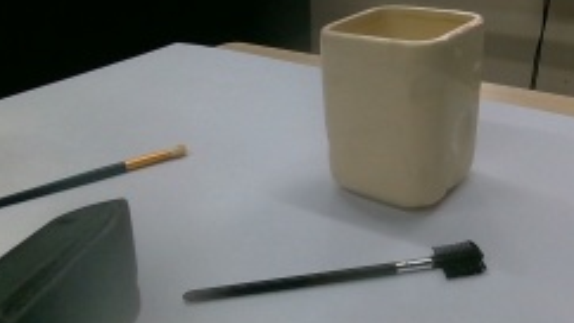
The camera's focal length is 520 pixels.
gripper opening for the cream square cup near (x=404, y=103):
9.8 centimeters.
